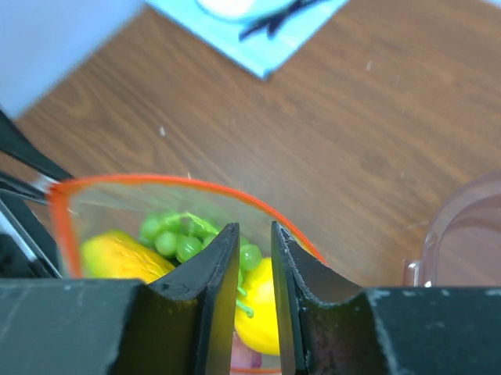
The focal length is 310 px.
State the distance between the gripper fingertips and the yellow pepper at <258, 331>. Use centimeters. Around 10.4 cm to the yellow pepper at <258, 331>.
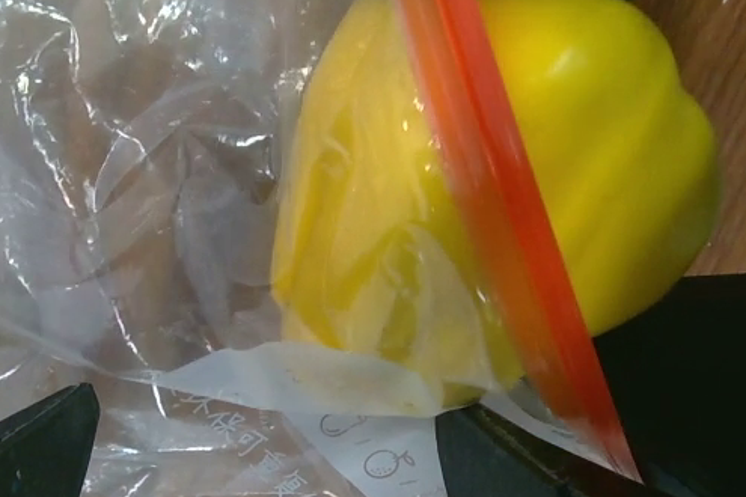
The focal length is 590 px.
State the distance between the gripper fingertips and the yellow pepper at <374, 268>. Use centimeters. Around 6.0 cm to the yellow pepper at <374, 268>.
